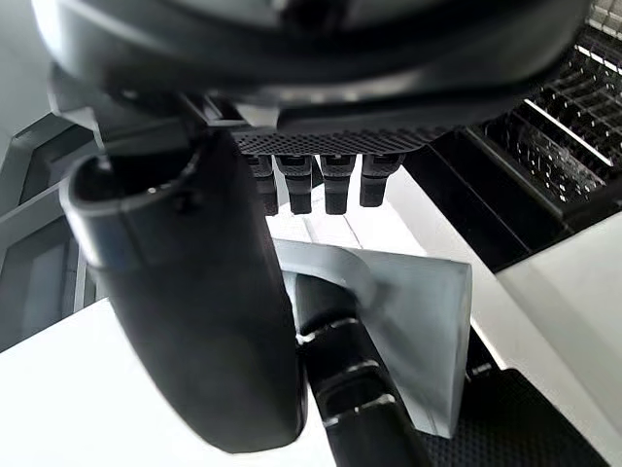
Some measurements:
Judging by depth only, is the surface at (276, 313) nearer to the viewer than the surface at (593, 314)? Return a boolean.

True

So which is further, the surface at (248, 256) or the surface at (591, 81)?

The surface at (591, 81)

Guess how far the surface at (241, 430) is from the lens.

3in

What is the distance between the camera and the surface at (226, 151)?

2in

